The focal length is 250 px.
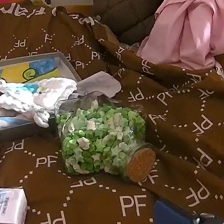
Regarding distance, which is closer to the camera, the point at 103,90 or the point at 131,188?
the point at 131,188

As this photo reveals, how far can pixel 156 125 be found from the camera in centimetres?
37.3

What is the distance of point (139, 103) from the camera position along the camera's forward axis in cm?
45.9

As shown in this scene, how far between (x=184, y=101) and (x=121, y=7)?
0.475 metres

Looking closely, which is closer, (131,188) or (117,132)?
(131,188)

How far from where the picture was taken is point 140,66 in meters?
0.491

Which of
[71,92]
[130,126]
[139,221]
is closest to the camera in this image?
[139,221]

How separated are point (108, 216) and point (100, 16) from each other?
72.2cm

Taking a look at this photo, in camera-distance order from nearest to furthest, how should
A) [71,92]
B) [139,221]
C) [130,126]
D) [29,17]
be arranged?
1. [139,221]
2. [130,126]
3. [71,92]
4. [29,17]

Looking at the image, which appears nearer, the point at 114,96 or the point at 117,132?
the point at 117,132

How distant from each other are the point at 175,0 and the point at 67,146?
390 mm

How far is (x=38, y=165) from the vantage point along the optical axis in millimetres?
336

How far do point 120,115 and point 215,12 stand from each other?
0.993 ft

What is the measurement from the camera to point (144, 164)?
1.009 feet

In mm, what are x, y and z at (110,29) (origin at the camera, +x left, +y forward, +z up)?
(-3, 792, 272)

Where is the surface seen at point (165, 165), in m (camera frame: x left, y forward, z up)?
(-0.073, 0.328, -0.070)

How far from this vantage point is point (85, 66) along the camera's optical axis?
2.004 ft

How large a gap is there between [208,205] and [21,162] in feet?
0.851

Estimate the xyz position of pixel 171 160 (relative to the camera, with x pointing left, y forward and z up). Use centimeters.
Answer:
(-8.0, 32.3, -6.3)

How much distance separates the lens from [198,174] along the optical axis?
0.914ft

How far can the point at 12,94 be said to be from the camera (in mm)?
396

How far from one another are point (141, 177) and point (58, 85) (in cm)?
21.2

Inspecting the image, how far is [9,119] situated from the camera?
375 millimetres
